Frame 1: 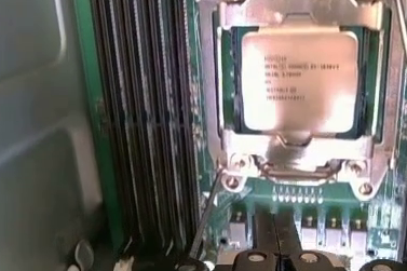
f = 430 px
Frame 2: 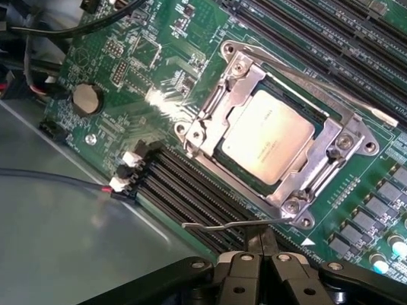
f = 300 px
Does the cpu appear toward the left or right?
Right.
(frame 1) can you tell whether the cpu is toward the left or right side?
Right.
